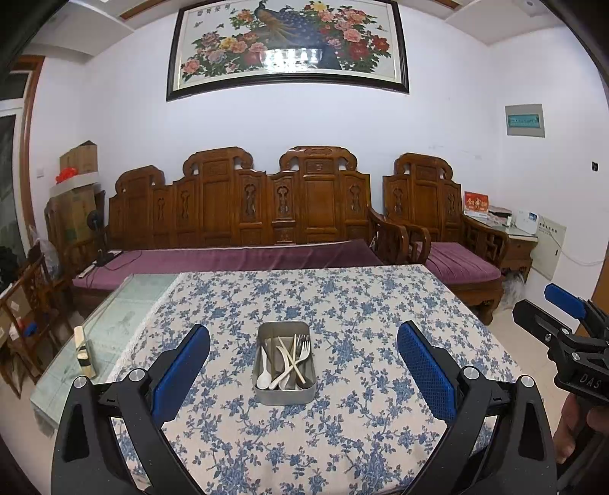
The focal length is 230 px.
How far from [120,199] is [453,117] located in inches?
110.03

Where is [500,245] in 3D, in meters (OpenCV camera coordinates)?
(1.268, -0.086, 1.114)

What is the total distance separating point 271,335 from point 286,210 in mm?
1082

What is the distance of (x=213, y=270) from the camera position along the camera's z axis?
119.0 cm

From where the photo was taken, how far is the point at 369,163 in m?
1.50

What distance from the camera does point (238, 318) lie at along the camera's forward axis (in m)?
0.65

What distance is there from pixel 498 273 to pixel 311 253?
1.18 meters

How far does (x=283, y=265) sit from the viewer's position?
1222 millimetres

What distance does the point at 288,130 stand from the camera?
141.0cm

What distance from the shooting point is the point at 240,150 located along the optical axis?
1423 mm

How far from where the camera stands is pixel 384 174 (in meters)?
1.53

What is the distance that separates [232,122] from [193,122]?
0.31m

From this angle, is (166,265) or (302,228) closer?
(166,265)

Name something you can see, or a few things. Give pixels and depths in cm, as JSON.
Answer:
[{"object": "table", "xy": [380, 437], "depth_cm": 31.3}, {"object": "tin", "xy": [283, 396], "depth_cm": 38.0}]

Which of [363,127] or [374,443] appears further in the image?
[363,127]

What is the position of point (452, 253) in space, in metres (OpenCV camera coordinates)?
(0.974, -0.038, 1.315)

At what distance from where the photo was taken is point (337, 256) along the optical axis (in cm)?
133.9

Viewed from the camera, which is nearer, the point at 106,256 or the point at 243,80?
the point at 243,80
